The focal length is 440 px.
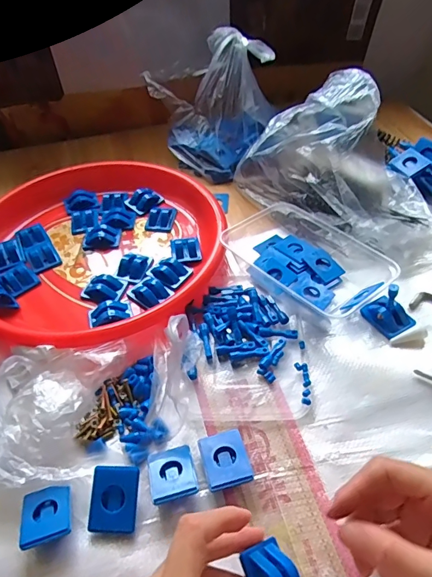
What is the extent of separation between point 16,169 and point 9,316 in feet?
1.114

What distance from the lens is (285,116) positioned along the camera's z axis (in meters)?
0.541

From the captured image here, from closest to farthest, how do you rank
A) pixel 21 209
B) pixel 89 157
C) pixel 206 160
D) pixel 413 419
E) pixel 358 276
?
pixel 413 419 < pixel 358 276 < pixel 21 209 < pixel 206 160 < pixel 89 157

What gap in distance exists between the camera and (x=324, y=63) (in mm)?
761

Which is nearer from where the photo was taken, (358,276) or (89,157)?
(358,276)

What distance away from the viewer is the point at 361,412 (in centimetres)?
37.0

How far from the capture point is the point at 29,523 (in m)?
0.310

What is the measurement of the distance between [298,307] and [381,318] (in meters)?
0.081

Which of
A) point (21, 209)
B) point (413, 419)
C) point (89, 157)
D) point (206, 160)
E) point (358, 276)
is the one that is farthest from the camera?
point (89, 157)

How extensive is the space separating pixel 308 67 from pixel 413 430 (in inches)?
25.47

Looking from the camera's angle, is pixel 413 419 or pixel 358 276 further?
pixel 358 276

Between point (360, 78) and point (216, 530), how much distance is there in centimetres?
48.7

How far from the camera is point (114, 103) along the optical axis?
0.736 m

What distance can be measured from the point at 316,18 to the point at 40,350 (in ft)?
2.183

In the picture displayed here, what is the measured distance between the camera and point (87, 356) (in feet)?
1.279

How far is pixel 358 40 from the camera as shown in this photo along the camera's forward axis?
2.422 ft

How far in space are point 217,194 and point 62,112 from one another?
33.6cm

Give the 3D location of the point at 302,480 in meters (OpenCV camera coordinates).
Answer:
(0.067, 0.148, 0.336)

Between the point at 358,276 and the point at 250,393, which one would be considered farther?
the point at 358,276

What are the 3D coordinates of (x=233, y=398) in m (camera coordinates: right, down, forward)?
(0.015, 0.097, 0.387)

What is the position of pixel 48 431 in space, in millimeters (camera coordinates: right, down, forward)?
(-129, 111, 339)

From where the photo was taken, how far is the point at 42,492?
0.333 meters

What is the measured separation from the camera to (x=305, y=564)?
0.297 meters
